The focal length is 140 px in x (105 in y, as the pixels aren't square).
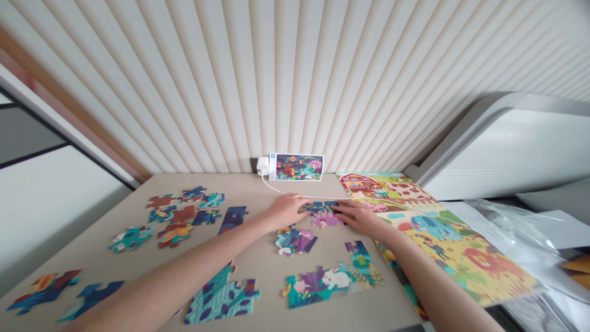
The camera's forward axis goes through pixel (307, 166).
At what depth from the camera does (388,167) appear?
587 mm

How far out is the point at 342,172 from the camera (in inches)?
22.06

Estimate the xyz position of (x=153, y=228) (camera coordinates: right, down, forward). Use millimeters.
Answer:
(-318, 170, 296)

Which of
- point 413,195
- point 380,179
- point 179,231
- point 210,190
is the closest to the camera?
point 179,231

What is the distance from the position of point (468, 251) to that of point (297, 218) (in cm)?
41.6

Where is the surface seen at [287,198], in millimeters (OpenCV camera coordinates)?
(-44, 101, 341)

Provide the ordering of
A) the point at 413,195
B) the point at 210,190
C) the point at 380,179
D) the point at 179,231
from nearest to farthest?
the point at 179,231 → the point at 210,190 → the point at 413,195 → the point at 380,179

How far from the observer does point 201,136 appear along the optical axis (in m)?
0.371

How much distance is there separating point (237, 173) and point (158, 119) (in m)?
0.261

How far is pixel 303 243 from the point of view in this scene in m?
0.303

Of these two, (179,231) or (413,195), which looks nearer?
(179,231)

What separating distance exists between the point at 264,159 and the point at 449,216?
603mm

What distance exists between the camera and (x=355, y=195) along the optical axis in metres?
0.459

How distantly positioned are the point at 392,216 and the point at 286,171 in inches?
14.01

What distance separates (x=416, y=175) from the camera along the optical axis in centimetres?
55.9

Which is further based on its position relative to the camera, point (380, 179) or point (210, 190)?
point (380, 179)

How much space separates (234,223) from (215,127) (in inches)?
12.22

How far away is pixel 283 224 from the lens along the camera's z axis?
0.961ft

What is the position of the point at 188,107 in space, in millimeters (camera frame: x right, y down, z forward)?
(-259, -173, 313)

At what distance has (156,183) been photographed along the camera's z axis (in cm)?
40.5

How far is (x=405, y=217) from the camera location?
0.401 m

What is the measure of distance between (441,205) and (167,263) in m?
0.699
